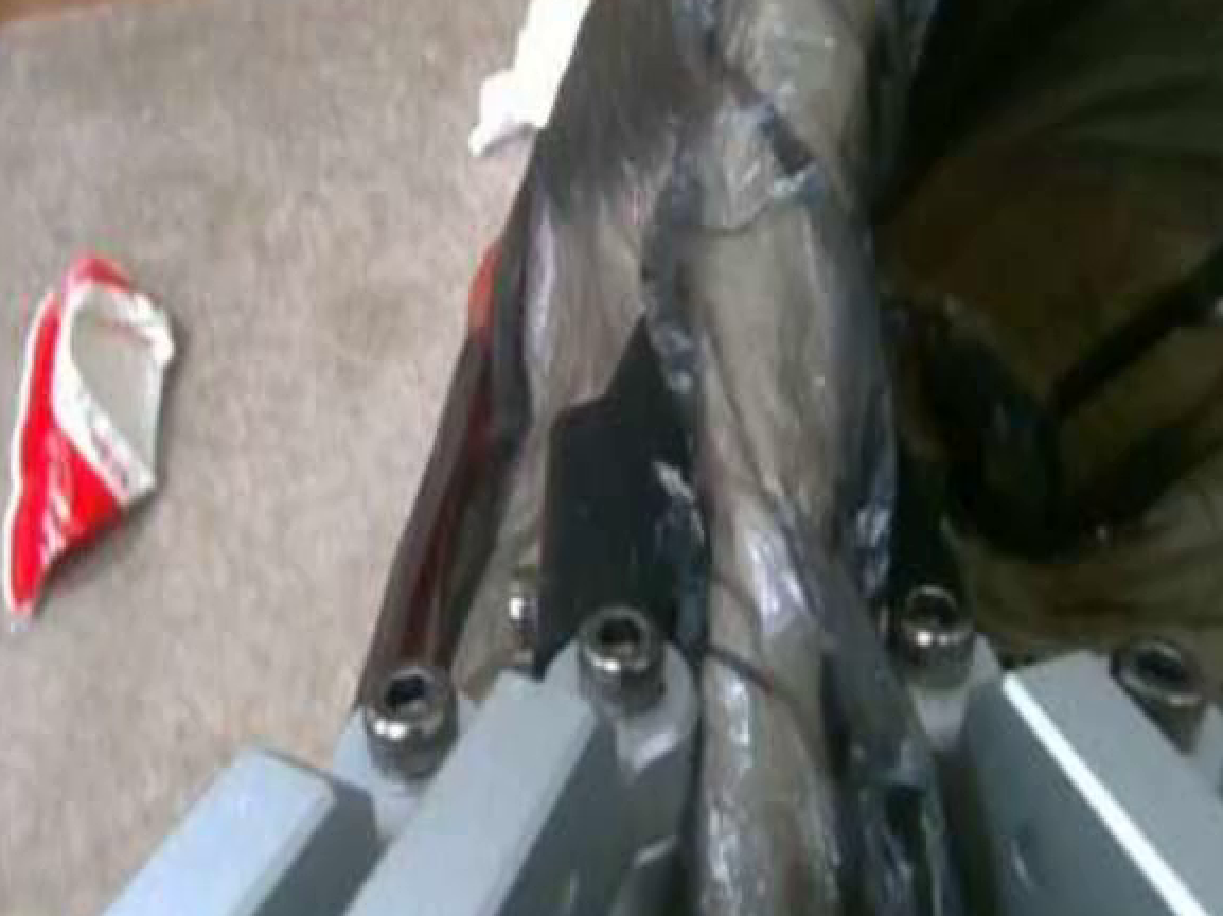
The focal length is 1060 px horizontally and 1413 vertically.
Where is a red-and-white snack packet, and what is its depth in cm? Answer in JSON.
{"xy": [100, 342], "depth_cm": 61.2}
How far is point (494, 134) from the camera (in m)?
0.68
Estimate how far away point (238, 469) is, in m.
0.62
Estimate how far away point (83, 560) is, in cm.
61.0
